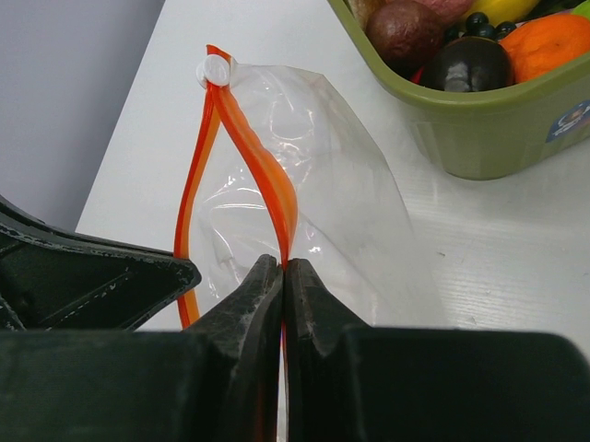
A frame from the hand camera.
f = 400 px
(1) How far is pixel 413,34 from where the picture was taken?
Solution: approximately 298 mm
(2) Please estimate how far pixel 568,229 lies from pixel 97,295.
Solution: approximately 348 mm
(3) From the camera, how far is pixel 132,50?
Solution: approximately 672 mm
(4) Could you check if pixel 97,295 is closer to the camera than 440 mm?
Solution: yes
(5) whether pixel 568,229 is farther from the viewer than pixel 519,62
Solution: yes
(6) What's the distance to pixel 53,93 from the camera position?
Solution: approximately 566 mm
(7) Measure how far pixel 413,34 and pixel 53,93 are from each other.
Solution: approximately 517 mm
